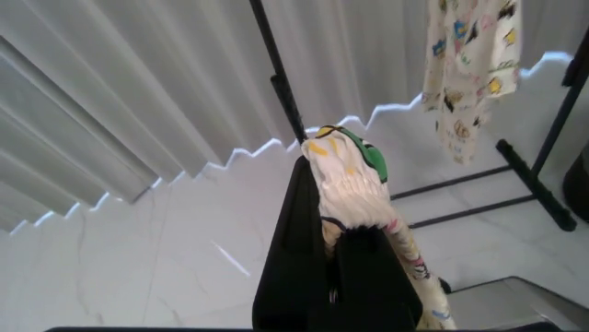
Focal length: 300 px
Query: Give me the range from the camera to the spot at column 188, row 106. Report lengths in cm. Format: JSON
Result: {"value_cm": 131.7}
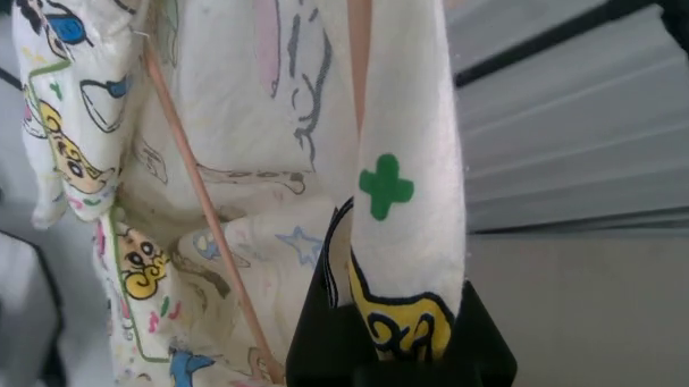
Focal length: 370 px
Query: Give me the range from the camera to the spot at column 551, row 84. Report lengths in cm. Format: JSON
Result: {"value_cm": 104.5}
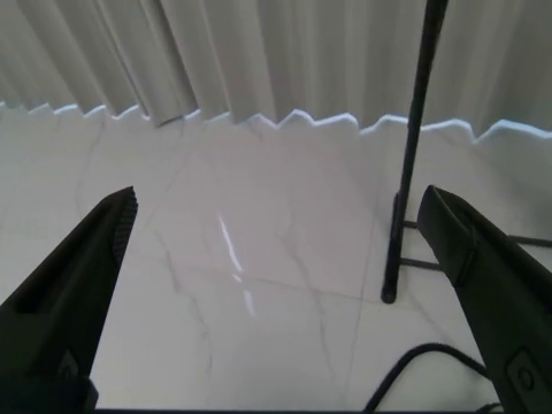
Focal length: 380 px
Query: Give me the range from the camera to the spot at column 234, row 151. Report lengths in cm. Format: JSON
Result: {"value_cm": 154.0}
